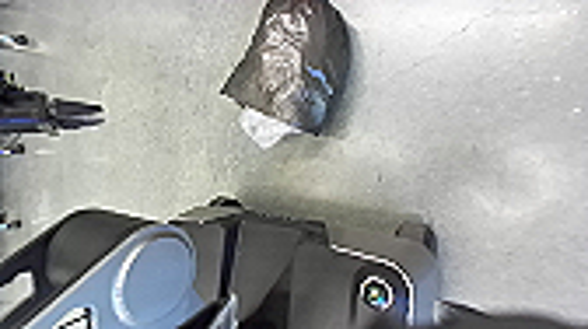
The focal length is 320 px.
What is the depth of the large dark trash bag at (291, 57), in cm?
77.1
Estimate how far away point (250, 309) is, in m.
0.703
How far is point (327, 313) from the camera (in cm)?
57.4
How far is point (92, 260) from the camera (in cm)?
29.9
